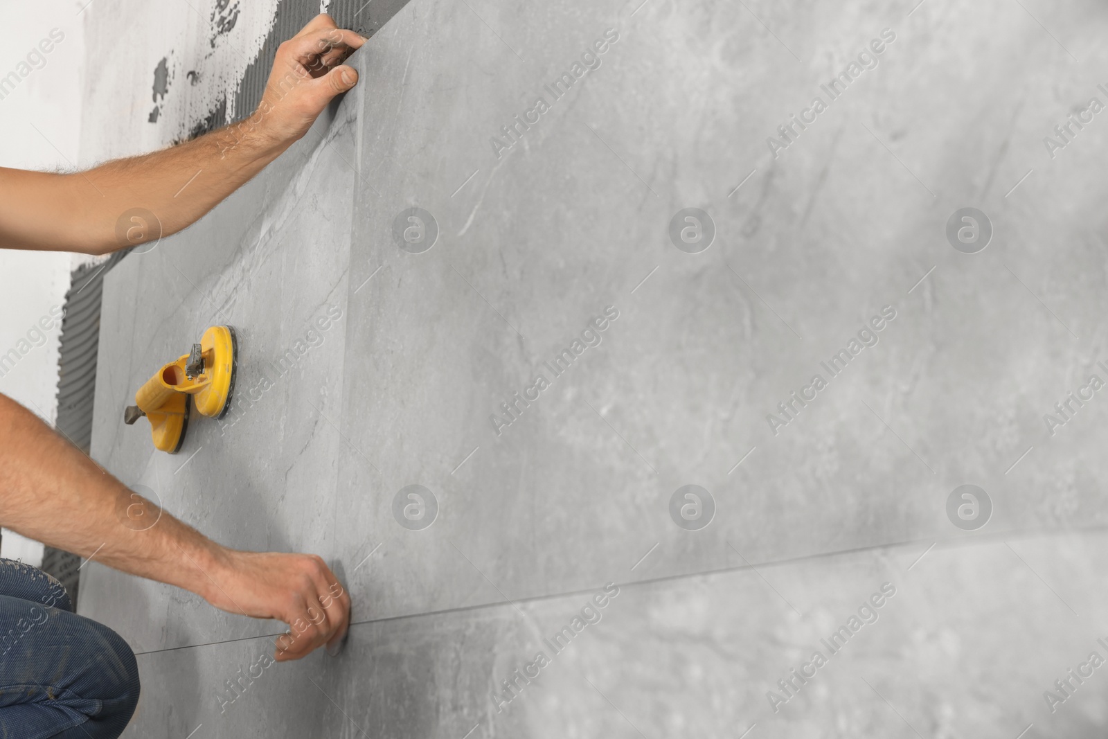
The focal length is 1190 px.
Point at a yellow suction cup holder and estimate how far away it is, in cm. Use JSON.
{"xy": [184, 384], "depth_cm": 118.8}
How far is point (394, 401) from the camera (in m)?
0.90
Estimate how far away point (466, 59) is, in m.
0.90
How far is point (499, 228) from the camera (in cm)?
84.0
